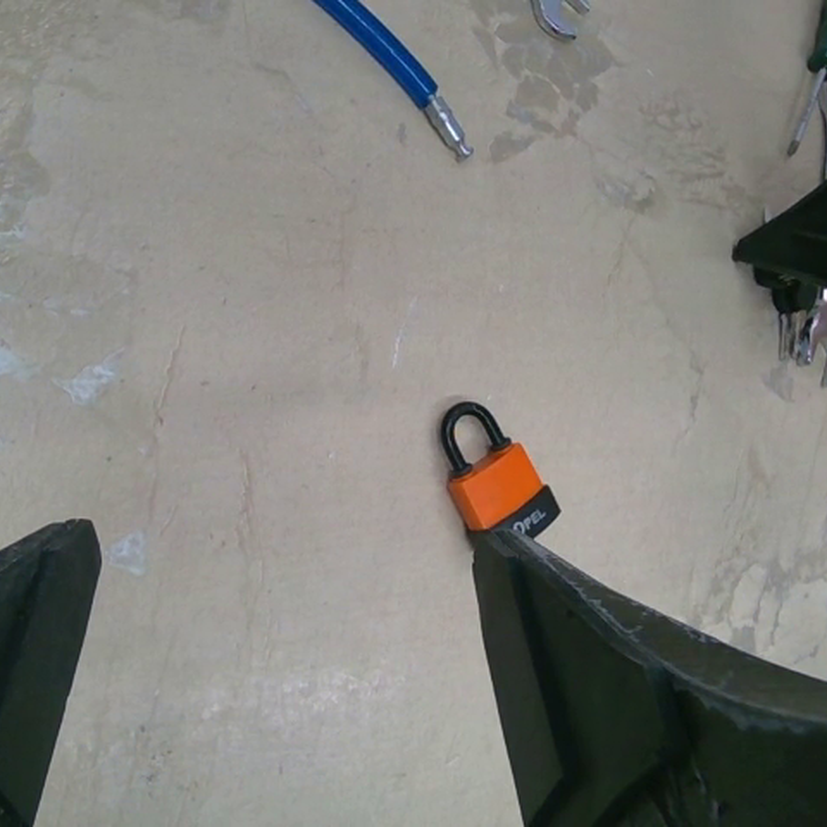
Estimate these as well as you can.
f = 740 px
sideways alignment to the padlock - 9.3 cm to the right.
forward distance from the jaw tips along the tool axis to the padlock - 12.5 cm.
